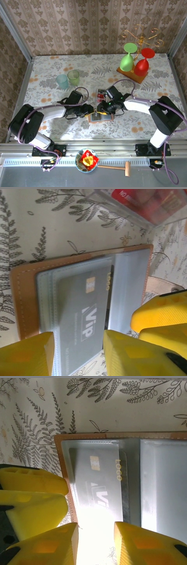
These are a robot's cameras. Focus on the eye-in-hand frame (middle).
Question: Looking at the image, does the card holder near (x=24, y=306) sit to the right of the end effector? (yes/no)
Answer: No

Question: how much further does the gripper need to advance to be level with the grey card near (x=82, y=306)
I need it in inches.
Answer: Roughly 0.9 in

